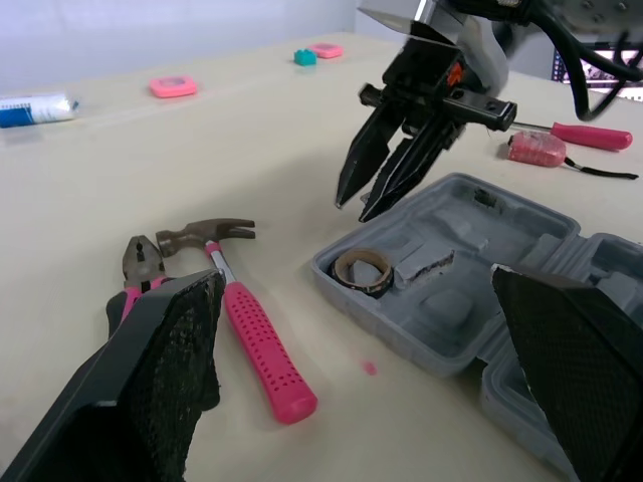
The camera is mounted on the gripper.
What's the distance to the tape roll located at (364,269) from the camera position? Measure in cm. Around 27.5cm
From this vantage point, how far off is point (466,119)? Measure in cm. Around 21.0cm
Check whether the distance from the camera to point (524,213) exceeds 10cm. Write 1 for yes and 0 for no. 1
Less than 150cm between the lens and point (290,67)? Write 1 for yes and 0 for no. 1
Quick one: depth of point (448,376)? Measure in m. Around 0.210m
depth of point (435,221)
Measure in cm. Around 32.2cm
